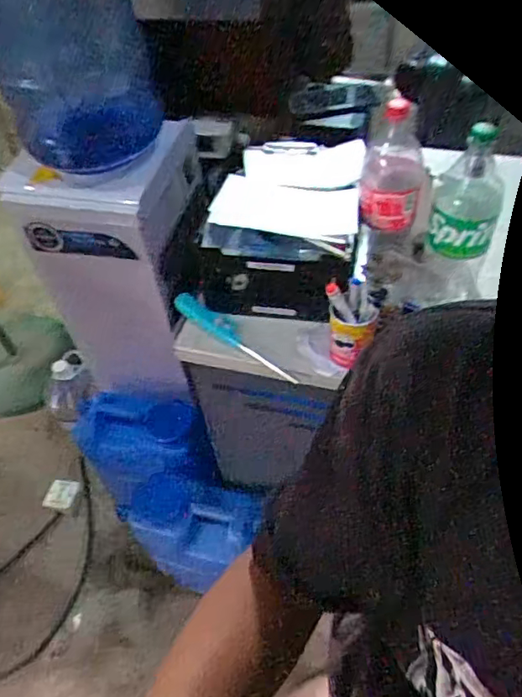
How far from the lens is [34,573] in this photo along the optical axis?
5.657 ft

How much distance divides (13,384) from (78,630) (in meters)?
1.019

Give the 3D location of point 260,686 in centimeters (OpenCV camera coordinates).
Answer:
(0.0, 25.2, 41.5)

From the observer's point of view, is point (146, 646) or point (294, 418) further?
point (146, 646)

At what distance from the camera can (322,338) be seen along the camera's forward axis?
91.5 cm

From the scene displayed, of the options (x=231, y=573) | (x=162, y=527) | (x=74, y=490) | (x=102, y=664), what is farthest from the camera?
(x=74, y=490)

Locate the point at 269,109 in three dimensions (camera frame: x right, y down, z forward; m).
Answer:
(0.019, -0.528, 1.230)

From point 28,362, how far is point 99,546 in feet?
2.609

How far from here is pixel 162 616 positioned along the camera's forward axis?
160.0 cm

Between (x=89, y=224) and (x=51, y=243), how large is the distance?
4.69 inches

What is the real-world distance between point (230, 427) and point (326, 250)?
498mm

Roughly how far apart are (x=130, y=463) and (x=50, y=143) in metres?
0.799

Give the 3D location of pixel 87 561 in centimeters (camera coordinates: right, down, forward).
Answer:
(-55.6, 68.3, 178.7)

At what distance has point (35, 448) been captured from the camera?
1.959 m

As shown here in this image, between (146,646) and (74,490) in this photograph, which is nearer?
(146,646)

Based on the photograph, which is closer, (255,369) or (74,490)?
(255,369)

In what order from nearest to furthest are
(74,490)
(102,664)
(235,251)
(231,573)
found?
(231,573) → (235,251) → (102,664) → (74,490)

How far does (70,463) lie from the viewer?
1.953m

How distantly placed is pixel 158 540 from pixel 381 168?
974mm

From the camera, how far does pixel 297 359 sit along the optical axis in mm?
897

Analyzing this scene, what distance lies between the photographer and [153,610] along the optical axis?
160.6cm

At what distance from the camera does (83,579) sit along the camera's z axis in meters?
1.646

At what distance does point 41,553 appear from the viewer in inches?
69.20
